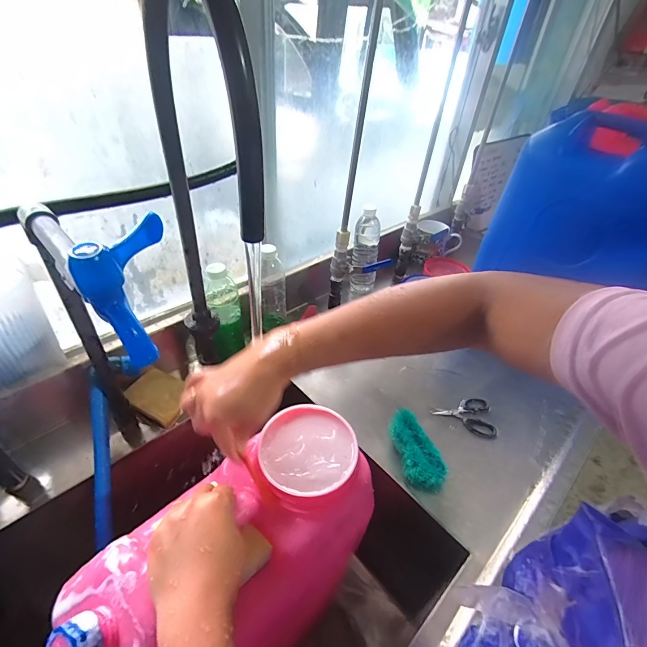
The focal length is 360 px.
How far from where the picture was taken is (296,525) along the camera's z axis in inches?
14.88

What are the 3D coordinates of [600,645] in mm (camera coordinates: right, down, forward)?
(133, 154, 173)

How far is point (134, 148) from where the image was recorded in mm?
566

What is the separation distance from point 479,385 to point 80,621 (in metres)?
0.638

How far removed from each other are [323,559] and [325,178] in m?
0.717

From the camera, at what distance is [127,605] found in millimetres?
290

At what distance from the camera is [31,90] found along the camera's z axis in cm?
45.9

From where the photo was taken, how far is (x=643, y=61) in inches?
51.58

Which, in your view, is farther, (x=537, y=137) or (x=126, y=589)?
(x=537, y=137)

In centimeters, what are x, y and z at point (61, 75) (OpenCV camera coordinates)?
(-34.0, -32.1, 46.8)

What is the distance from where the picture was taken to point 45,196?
1.762 feet

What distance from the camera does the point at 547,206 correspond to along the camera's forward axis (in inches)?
26.27

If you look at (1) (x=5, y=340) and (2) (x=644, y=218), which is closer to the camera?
(1) (x=5, y=340)

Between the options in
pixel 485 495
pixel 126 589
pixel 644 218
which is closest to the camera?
pixel 126 589

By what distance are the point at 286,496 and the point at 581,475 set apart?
0.487 meters

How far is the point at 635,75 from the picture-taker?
1.346 metres

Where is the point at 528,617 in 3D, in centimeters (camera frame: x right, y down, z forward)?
(13.1, 18.8, 23.1)

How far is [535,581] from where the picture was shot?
0.250m

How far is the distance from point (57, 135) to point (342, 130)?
0.524 m

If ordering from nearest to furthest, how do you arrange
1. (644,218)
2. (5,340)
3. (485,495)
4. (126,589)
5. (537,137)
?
(126,589)
(5,340)
(485,495)
(644,218)
(537,137)

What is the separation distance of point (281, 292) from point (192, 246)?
245 mm

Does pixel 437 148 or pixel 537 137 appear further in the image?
pixel 437 148

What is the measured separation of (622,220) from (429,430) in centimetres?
47.8
